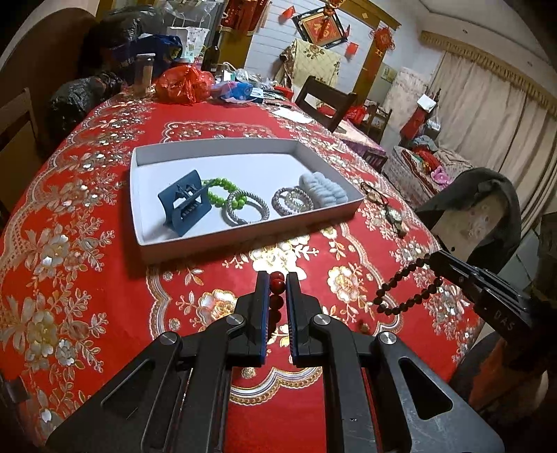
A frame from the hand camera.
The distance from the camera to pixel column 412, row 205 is 2.36 m.
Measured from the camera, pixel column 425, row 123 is 2.55 m away.
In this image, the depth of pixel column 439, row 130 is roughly 2.46 m.
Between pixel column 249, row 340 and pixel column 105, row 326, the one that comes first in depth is pixel column 249, row 340.
